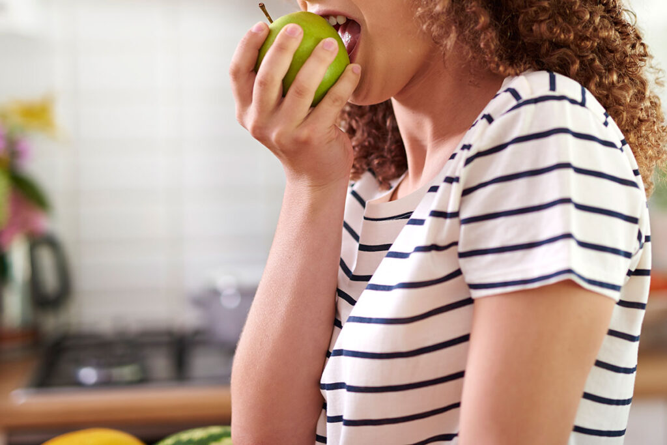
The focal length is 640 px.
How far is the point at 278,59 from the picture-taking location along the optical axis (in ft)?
2.08

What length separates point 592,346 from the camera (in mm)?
486

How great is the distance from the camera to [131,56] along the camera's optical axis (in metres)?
2.10

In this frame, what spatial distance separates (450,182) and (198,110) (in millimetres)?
1704

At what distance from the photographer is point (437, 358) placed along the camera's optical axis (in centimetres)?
58

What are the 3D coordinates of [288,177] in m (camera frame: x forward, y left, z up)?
(0.76, 0.05, 0.05)

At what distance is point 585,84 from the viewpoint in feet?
2.03

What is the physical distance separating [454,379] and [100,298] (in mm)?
1814

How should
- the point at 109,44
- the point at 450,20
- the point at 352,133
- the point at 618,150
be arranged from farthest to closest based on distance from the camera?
the point at 109,44 > the point at 352,133 > the point at 450,20 > the point at 618,150

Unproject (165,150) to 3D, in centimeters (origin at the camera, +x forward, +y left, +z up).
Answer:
(214, 56, 24)

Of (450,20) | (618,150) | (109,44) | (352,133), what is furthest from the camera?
(109,44)

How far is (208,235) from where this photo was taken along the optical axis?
7.13 feet

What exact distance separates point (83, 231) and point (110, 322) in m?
0.32

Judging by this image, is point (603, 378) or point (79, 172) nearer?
point (603, 378)

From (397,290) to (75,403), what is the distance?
4.05 ft

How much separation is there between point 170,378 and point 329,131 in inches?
45.6

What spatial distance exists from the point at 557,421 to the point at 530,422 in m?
0.02

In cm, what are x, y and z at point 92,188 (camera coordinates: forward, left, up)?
(212, 80, 11)

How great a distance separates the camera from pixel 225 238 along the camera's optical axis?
218 cm

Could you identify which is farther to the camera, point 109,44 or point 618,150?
point 109,44

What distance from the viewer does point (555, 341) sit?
473 millimetres

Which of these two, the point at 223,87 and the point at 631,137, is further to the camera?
the point at 223,87

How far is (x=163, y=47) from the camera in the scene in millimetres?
2111
